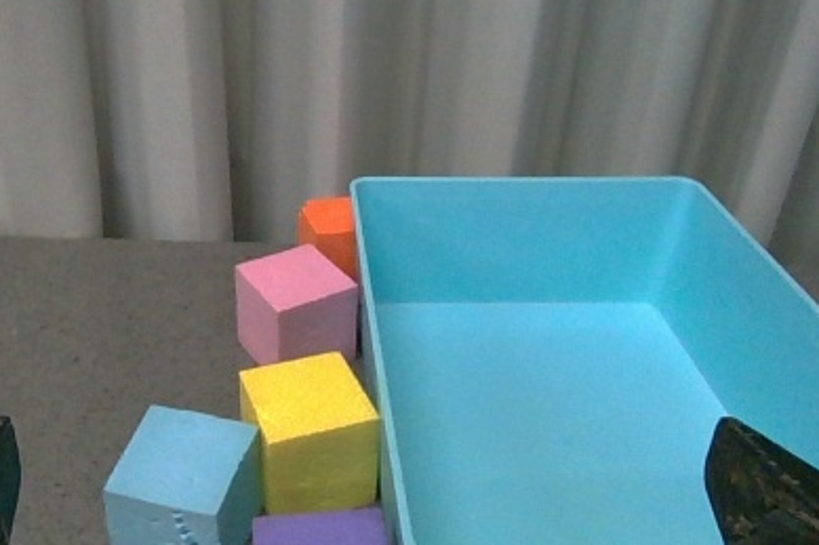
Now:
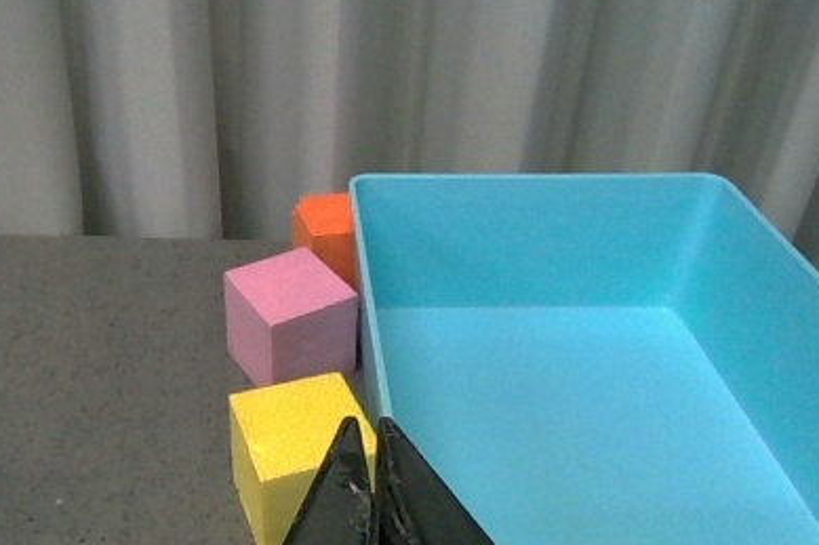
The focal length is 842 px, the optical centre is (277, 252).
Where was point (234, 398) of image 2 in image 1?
[244, 374]
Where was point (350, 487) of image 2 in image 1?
on the gripper
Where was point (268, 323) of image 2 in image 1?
[275, 309]
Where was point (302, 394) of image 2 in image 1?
[305, 370]
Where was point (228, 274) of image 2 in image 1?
[239, 268]
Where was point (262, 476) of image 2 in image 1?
[270, 439]
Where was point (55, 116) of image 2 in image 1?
[79, 125]
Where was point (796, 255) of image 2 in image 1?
[765, 255]
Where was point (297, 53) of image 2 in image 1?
[303, 67]
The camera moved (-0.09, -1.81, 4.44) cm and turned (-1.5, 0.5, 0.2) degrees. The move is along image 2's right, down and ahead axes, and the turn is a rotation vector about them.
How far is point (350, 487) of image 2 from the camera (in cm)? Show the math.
Match in image 1: it moves with the camera, so can't triangulate
Depth ~ 8.5 cm
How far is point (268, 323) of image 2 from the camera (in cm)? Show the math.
Match in image 1: (275, 309)
Lens distortion: small
Corrected for the turn = (275, 309) rotated by (1.5, -0.5, -0.2) degrees = (268, 287)
Disparity in y = 287 - 323 = -36 px
Pixels from centre = 287 - 252 = 35 px
Depth = (focal length * move down - pixels from centre * move ahead) / disparity = (842 * (-1.81) - 35 * 4.44) / (-36) = (-1524.02 - 155.4) / (-36) = -1679.42 / (-36) = 46.7 cm
